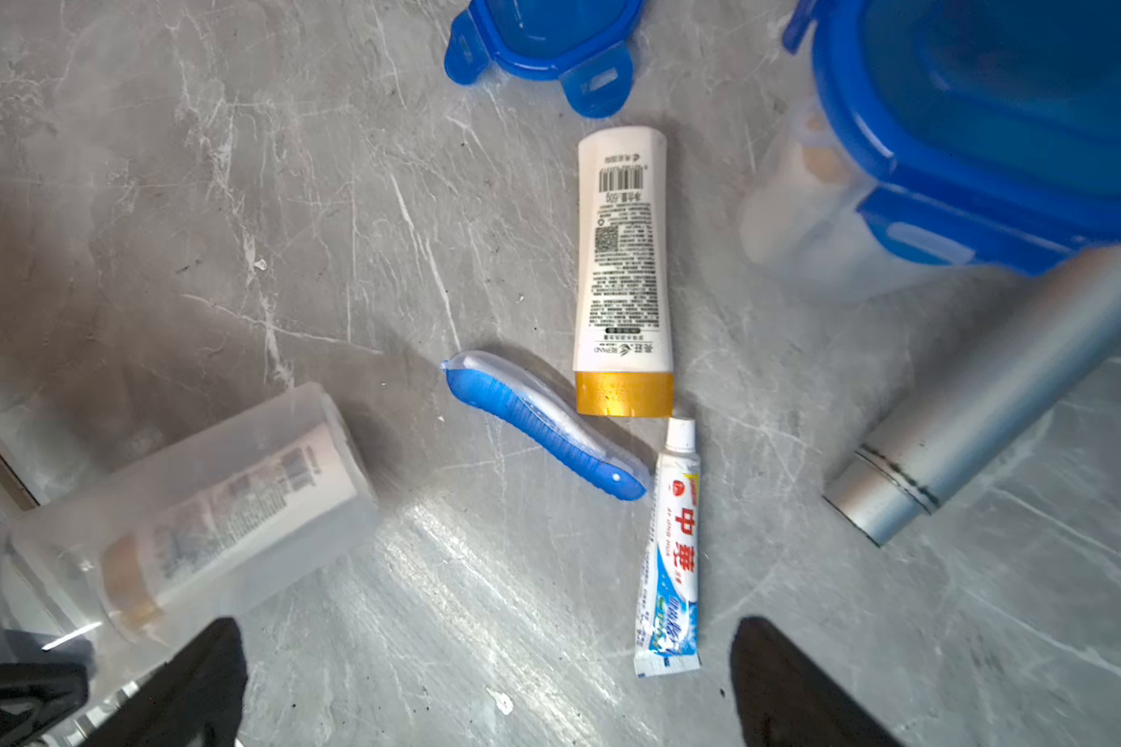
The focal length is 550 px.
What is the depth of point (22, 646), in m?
0.19
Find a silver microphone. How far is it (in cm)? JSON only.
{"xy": [988, 401], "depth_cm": 19.4}
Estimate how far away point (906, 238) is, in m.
0.11
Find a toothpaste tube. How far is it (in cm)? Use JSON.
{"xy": [668, 552], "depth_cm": 23.1}
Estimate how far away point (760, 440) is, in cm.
23.9
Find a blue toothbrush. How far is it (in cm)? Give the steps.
Pixel: (546, 421)
Edge pixels: (452, 357), (652, 483)
Span in pixels = √((652 − 452)² + (483 − 357)²) = 236 px
Actual span ≈ 10.6 cm
Depth = focal length × actual span / span in pixels = 550 × 10.6 / 236 = 24.7 cm
